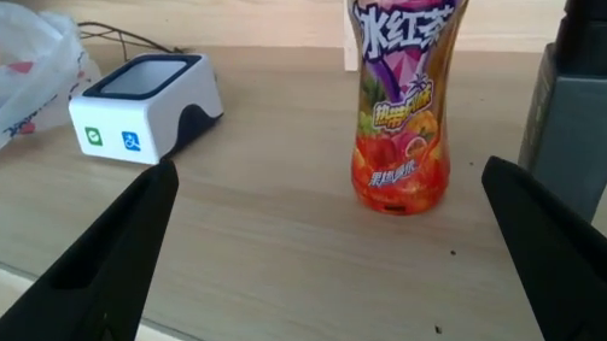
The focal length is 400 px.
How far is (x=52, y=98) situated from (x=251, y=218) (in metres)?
0.304

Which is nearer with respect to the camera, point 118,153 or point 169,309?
point 169,309

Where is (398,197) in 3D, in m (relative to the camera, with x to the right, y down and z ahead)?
(0.060, 0.017, 0.247)

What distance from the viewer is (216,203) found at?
29.4 cm

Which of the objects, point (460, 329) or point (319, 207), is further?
point (319, 207)

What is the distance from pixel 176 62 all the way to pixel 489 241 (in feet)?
1.046

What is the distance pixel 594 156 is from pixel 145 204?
199 mm

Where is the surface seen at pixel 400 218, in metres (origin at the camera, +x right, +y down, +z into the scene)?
(0.064, 0.032, 0.259)

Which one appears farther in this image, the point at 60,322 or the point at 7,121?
the point at 7,121

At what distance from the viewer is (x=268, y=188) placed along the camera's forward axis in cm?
30.3

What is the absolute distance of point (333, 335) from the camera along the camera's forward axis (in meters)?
0.189

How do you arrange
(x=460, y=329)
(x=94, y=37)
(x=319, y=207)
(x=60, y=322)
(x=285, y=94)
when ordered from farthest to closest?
(x=94, y=37) > (x=285, y=94) > (x=319, y=207) > (x=460, y=329) > (x=60, y=322)

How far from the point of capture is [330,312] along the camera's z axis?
7.90 inches

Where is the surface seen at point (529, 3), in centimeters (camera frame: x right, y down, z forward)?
(25.7, -19.1, 45.0)

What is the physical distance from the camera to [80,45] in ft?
1.522

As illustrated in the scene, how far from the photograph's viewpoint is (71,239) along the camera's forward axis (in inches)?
10.77

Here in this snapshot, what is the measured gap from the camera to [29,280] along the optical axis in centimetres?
24.5

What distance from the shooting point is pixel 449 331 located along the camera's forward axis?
185 millimetres

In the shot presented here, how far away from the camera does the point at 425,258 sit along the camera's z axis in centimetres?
22.8

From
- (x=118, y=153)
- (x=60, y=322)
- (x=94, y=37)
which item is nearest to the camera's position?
(x=60, y=322)

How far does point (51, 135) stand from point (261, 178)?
10.90 inches

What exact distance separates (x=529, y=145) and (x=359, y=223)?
0.109 m

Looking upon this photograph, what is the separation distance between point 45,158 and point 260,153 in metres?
0.220
